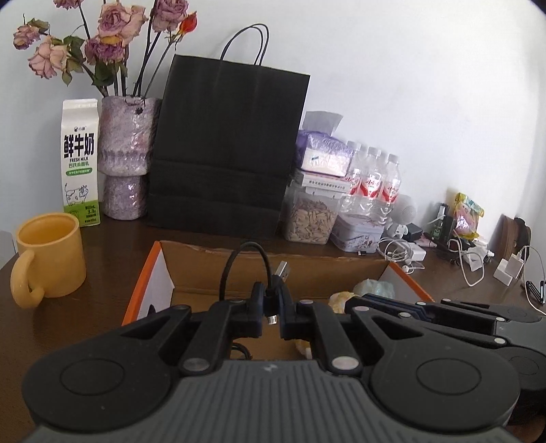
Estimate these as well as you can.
Q1. The point at <321, 164> vs the point at <343, 414>: is the first one nearer the camera? Write 1 for yes and 0 for no.
A1. 0

Q2. camera to the point at <321, 347> distance pls
A2. ~6.8 centimeters

Q3. How far does the point at <302, 134> sit from the point at <343, 414>?
A3. ~44.9 centimeters

Q4. Is it the case that the point at <147, 281> is closer to the camera than the point at <302, 134>? Write 1 for yes and 0 for no.
A4. 1

Q5. Give me the range from the camera to the point at <70, 269>.
A5. ~23.2 centimeters

Q6. What's the distance from my viewpoint to the point at <361, 178>?
A6. ~57.2 centimeters

Q7. Please estimate how far the point at <361, 178> lies from the point at <147, 281>.
A7. ~51.4 centimeters

